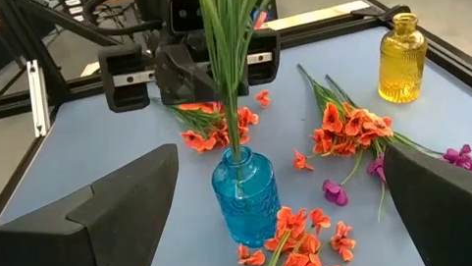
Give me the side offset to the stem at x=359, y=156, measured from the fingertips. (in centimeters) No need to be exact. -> 12cm to the right to line up with the stem at x=359, y=156.
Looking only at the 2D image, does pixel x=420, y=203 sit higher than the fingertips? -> No.
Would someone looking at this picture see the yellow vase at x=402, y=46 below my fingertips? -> No.
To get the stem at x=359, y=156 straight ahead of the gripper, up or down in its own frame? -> In the gripper frame, pointing straight at the stem at x=359, y=156 requires the gripper to move down.
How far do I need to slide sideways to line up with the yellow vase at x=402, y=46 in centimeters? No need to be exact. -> 19cm to the right.
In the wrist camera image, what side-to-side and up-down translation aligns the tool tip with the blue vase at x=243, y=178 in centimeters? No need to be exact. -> Translate 3cm to the left and 11cm down.
